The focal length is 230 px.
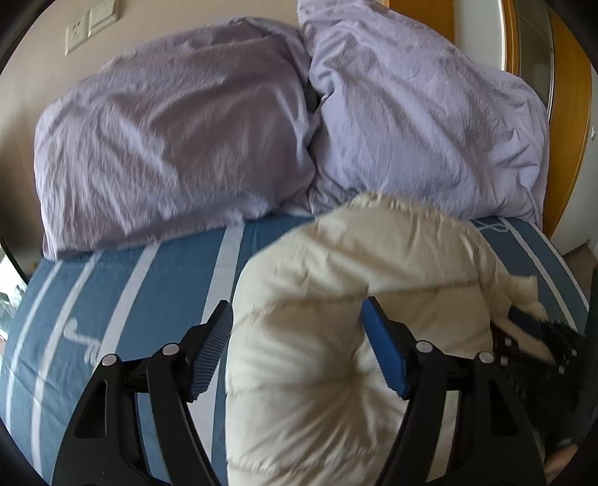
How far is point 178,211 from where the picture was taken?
27.3cm

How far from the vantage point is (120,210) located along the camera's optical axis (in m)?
0.251

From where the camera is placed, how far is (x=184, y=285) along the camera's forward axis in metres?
0.247

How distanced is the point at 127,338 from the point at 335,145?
0.351 m

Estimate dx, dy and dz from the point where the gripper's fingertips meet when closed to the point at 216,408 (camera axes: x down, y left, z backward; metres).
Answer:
(0.103, 0.067, -0.016)

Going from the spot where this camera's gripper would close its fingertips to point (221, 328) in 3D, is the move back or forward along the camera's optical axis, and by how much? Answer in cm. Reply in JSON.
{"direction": "back", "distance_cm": 3.8}

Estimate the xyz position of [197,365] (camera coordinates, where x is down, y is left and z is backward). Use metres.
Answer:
(0.043, 0.035, -0.066)

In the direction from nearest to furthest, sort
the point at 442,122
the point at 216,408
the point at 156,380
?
the point at 156,380 < the point at 216,408 < the point at 442,122

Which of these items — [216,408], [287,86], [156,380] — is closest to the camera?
[156,380]

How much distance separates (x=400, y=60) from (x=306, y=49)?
13.7 cm

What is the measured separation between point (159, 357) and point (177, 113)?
27.6 cm

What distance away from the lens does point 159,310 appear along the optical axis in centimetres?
21.9

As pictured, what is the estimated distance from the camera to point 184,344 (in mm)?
73

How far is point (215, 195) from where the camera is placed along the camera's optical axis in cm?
27.3

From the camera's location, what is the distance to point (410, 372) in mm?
61

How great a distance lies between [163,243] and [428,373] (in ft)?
1.155

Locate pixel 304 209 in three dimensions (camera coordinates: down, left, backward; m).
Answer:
(-0.049, -0.010, -0.344)

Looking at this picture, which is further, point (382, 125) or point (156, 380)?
point (382, 125)

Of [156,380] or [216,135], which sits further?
[216,135]

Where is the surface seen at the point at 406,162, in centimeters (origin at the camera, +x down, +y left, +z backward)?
(-10.5, -14.3, -26.6)

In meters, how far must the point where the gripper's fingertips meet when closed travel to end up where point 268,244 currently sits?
0.176

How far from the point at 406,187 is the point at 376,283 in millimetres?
229

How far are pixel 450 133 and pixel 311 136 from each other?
0.654ft

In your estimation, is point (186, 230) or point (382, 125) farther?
point (186, 230)

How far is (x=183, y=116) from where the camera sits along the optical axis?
228mm

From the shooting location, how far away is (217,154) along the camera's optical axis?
0.258 metres

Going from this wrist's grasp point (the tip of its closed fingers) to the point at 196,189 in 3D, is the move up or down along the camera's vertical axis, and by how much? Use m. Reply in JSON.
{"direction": "up", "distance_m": 0.101}
